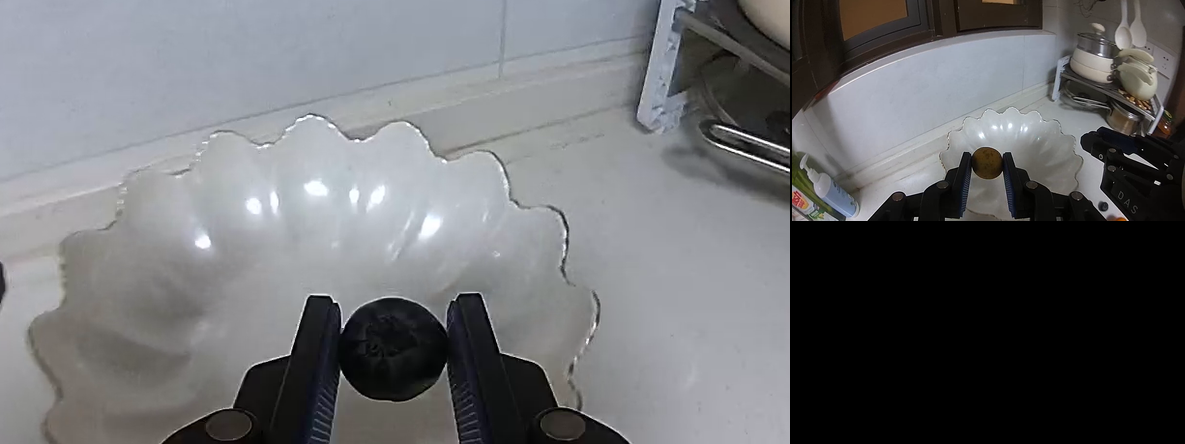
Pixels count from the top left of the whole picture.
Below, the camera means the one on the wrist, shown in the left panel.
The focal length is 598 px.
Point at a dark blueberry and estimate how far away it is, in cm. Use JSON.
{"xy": [392, 350], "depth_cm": 11.4}
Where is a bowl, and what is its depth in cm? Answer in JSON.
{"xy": [152, 291], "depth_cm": 33.6}
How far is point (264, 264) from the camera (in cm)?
37.2
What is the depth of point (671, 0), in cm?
40.0
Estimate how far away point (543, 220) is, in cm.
31.9
